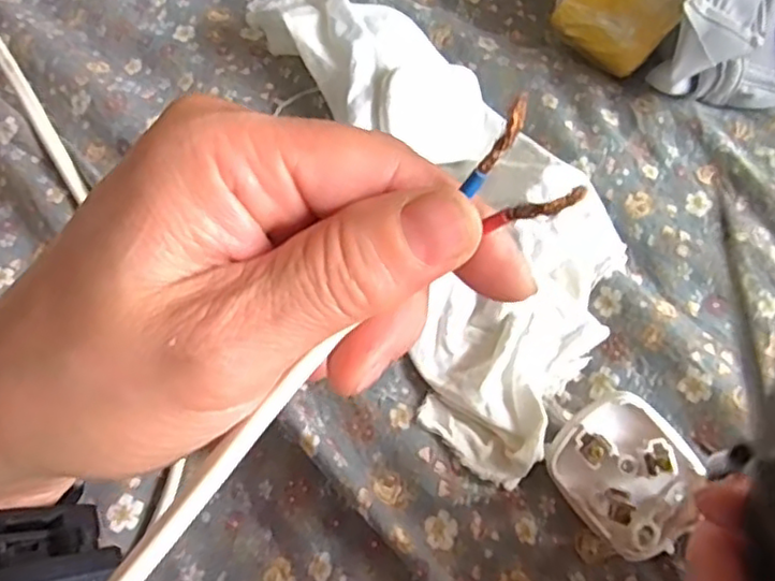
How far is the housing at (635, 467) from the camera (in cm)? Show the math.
Opposite edges: (571, 418), (686, 533)
Physical span ~ 5.8 cm
Span in the image = sqrt((686 - 571)**2 + (533 - 418)**2) = 163 px
Focal length ~ 680 px
Distance from the camera = focal length * physical span / span in the image = 680 * 5.8 / 163 = 24.2 cm
